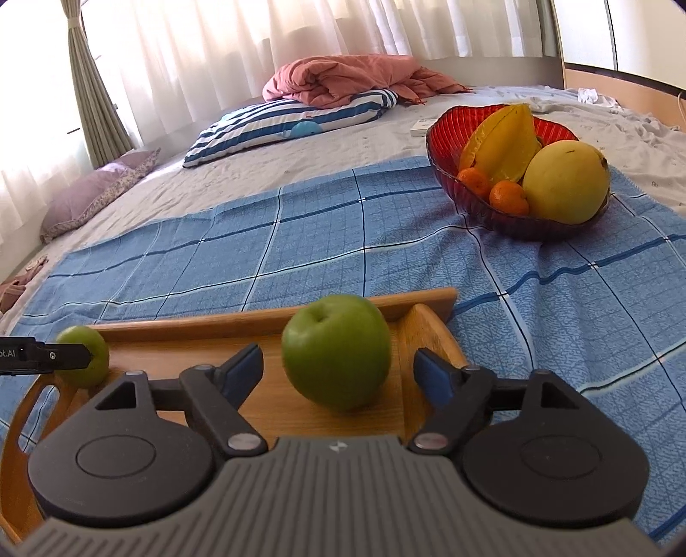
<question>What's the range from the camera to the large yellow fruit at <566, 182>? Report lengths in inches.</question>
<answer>Somewhere near 8.3 inches.</answer>
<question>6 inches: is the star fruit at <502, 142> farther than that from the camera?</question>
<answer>Yep.</answer>
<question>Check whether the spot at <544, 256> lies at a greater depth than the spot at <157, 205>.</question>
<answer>Nope.</answer>
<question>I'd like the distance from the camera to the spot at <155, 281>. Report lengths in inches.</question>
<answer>Roughly 13.7 inches.</answer>
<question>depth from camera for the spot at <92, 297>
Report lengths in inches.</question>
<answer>The spot at <92, 297> sits about 13.7 inches away.</answer>
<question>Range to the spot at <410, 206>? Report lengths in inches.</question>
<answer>Maybe 13.5 inches.</answer>
